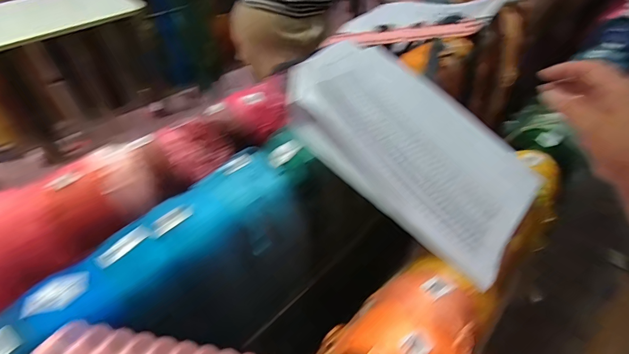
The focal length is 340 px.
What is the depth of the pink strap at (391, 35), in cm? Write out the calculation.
Endpoints: (321, 43), (483, 26)
Real span ≈ 28.8 cm
Apparent span = √((483 - 321)² + (43 - 26)²) = 163 px
Depth = focal length · real span / apparent span = 340 · 28.8 / 163 = 60.1 cm
